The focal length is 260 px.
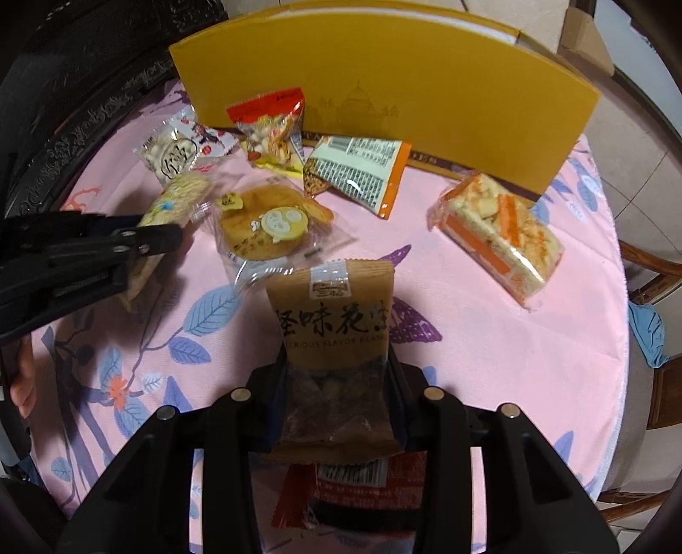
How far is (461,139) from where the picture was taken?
145mm

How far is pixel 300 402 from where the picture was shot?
0.092 m

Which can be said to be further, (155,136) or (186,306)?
(155,136)

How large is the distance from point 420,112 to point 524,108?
6.9cm

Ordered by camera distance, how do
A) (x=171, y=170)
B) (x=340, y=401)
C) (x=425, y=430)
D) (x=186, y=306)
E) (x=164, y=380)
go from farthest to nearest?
1. (x=171, y=170)
2. (x=186, y=306)
3. (x=164, y=380)
4. (x=340, y=401)
5. (x=425, y=430)

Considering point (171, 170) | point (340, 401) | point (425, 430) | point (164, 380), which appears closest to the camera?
point (425, 430)

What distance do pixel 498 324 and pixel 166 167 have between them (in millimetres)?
292

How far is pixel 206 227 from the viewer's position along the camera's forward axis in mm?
175

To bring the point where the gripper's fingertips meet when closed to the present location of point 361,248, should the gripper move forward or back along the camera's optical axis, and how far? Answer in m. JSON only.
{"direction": "forward", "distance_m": 0.030}

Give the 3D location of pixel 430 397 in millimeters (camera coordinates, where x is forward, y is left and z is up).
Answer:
(72, -29, -37)

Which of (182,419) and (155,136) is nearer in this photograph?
(182,419)

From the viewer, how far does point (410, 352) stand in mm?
131

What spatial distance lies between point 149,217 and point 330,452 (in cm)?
16.9

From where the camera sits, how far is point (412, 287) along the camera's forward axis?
0.147m

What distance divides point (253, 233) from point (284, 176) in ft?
0.264

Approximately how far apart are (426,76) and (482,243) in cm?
10.6

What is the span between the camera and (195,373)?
0.429ft

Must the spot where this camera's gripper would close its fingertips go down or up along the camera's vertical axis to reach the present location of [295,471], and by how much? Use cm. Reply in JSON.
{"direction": "down", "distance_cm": 5.9}

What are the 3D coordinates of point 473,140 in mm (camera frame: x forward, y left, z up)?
(140, -91, 93)

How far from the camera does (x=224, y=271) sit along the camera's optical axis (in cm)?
15.8

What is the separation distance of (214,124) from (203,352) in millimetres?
209

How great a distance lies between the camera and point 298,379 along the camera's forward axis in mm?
96

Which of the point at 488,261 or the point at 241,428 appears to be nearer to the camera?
the point at 241,428

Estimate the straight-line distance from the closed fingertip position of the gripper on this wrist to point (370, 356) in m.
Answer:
0.033

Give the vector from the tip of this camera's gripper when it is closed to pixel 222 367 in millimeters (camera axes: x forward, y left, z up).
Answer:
(3, 66, -13)

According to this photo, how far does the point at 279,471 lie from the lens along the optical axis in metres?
0.106

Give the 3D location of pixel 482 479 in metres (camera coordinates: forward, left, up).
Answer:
(0.095, -0.079, -0.109)
